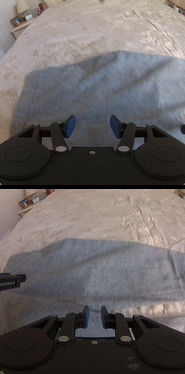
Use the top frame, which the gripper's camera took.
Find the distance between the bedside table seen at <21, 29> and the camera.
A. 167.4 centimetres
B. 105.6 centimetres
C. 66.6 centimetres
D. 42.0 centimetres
B. 105.6 centimetres
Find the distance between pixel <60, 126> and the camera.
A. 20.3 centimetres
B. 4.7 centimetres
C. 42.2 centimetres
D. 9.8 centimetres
D. 9.8 centimetres
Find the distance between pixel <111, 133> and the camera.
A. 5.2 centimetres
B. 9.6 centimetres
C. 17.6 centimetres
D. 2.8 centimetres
C. 17.6 centimetres
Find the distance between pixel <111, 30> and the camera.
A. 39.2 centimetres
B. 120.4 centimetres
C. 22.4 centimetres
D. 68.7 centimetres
A. 39.2 centimetres
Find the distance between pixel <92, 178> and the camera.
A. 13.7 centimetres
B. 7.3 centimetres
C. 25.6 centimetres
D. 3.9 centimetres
D. 3.9 centimetres
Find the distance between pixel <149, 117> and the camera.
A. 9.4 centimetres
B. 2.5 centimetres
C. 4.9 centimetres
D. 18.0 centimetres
D. 18.0 centimetres
